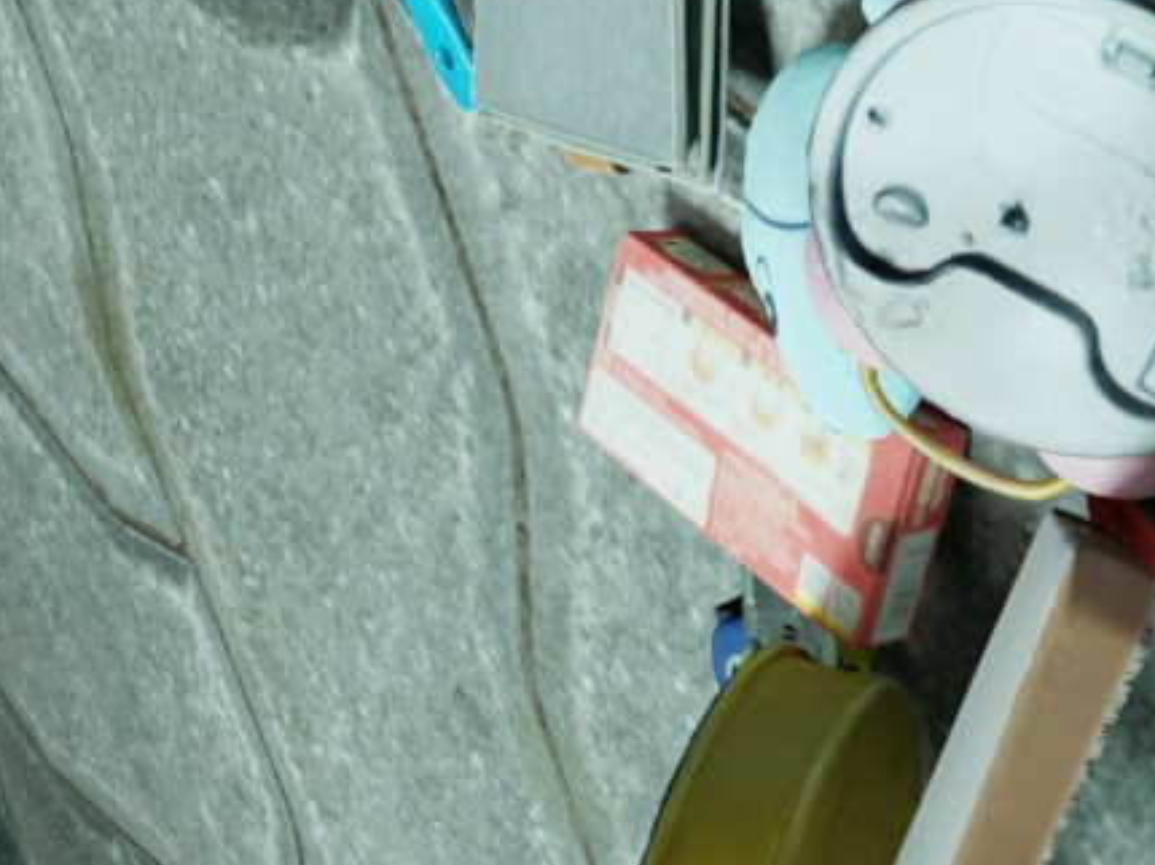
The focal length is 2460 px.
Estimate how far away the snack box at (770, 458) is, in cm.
78.8
